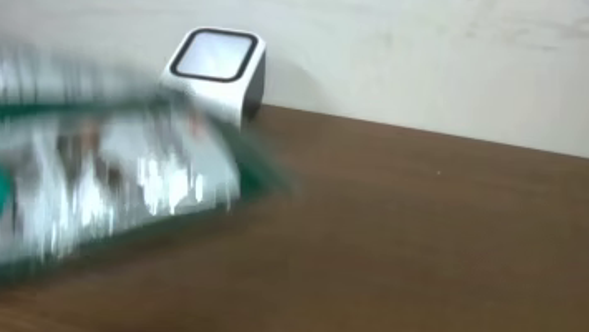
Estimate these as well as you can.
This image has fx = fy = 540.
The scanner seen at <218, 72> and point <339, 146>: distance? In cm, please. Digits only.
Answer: 14.5
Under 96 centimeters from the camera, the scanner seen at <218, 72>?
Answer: Yes
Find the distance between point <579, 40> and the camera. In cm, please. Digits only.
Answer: 53.5
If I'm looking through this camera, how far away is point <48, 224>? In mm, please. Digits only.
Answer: 213
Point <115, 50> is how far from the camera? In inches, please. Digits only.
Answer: 27.4
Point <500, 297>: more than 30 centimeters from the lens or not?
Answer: Yes
